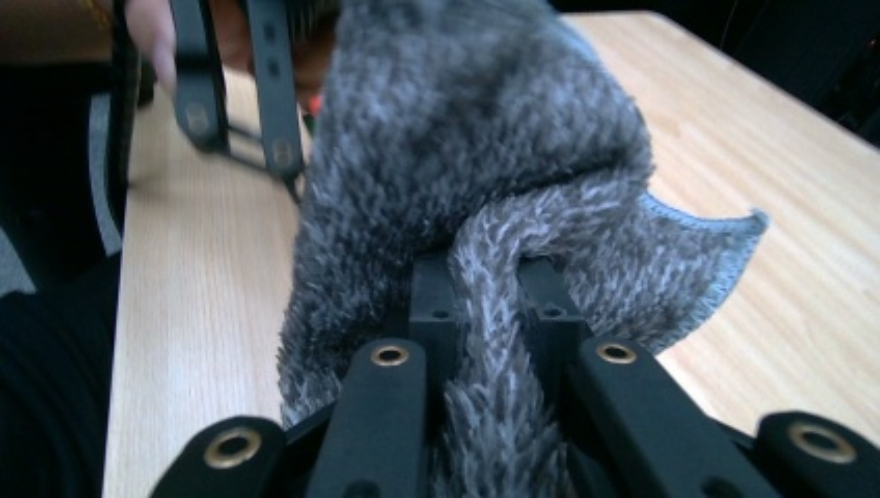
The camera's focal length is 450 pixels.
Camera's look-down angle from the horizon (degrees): 48
